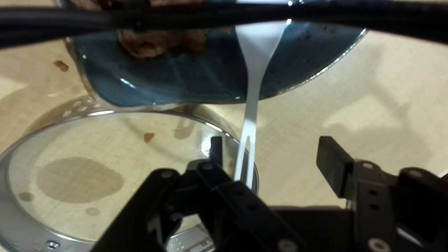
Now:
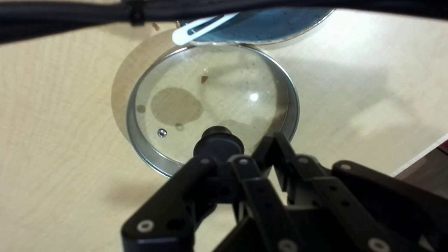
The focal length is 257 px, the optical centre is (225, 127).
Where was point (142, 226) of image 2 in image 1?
on the gripper
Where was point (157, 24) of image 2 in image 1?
[65, 62]
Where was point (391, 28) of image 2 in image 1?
[399, 71]
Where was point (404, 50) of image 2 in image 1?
[408, 97]
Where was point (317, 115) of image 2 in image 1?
[300, 169]
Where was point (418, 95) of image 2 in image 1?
[414, 143]
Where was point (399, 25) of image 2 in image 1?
[409, 67]
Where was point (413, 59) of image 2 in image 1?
[416, 106]
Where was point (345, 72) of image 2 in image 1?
[339, 122]
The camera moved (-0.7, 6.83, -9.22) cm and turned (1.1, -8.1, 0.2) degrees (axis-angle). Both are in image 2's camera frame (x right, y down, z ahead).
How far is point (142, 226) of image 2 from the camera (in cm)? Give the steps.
In image 1: it moves with the camera, so can't triangulate
Depth by eye ~ 8.5 cm
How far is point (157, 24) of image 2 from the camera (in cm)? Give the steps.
In image 1: (65, 62)
Lens distortion: small
Corrected for the turn = (65, 62) rotated by (-1.1, 8.1, -0.2) degrees = (112, 72)
Disparity in y = 72 - 24 = 48 px
Pixels from centre = 72 - 127 = -55 px
Depth = (focal length * move down - pixels from centre * move ahead) / disparity = (257 * 6.83 - (-55) * (-9.22)) / 48 = (1755.31 - 507.1) / 48 = 1248.21 / 48 = 26.0 cm
